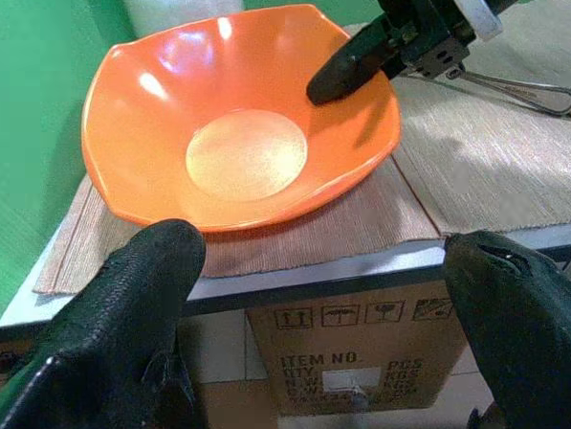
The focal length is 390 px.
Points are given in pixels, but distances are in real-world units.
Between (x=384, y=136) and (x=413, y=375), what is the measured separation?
0.598m

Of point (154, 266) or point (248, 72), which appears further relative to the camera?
point (248, 72)

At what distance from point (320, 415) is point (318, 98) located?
72.4 centimetres

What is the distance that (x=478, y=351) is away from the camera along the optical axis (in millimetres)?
82

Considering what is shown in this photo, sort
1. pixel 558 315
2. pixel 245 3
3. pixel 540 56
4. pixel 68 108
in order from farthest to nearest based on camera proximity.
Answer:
pixel 245 3
pixel 540 56
pixel 68 108
pixel 558 315

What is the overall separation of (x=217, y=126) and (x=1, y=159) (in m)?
0.149

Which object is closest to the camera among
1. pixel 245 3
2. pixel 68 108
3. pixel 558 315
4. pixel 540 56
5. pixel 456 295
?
pixel 558 315

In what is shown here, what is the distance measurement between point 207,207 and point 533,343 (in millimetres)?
208

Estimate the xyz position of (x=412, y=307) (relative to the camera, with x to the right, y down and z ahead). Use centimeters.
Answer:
(16.0, 11.8, 49.3)

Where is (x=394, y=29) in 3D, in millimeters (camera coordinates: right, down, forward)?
(61, -104, 217)

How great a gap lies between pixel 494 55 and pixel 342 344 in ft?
1.343

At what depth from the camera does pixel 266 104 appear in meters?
0.324

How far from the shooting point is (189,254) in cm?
9.3

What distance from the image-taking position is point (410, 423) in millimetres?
771

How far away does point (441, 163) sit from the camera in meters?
0.283

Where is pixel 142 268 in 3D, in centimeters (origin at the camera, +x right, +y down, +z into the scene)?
(-2.6, 1.0, 7.2)

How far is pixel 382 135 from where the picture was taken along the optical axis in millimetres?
223

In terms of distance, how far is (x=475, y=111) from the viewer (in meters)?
0.317

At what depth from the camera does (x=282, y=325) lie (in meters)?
0.513

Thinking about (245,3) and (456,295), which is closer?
(456,295)

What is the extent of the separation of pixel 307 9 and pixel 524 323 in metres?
0.284

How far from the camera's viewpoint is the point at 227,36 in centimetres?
31.2

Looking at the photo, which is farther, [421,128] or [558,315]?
[421,128]
